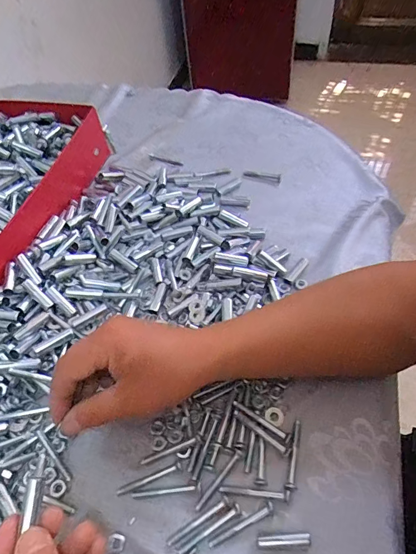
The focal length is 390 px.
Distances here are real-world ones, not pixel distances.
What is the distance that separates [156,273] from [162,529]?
253 millimetres

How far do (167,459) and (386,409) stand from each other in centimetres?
20.2

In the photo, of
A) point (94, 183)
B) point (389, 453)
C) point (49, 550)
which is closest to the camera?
point (49, 550)

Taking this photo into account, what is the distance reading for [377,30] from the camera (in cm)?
216.1

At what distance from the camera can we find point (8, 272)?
418 mm

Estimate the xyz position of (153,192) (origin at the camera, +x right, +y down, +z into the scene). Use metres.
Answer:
(-0.078, -0.122, 0.552)

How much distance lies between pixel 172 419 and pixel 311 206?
0.328 m

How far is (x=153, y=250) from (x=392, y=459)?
324mm

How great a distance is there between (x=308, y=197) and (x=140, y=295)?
10.56 inches

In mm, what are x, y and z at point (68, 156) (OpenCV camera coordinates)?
(-192, -166, 532)

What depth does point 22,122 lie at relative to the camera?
1.849 ft

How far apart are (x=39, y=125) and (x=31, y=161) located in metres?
0.067

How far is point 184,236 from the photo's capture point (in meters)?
0.485

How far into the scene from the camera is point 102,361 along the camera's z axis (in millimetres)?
290

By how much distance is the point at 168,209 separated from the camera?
489 mm

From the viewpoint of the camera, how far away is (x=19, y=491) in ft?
1.057

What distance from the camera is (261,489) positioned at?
31.1cm

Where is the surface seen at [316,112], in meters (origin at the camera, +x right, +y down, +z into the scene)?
(0.565, -0.856, 2.012)

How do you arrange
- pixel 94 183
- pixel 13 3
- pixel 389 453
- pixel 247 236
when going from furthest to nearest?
1. pixel 13 3
2. pixel 94 183
3. pixel 247 236
4. pixel 389 453

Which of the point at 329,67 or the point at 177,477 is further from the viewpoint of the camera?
the point at 329,67

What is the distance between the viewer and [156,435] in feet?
1.133

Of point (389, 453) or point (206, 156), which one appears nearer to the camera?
point (389, 453)
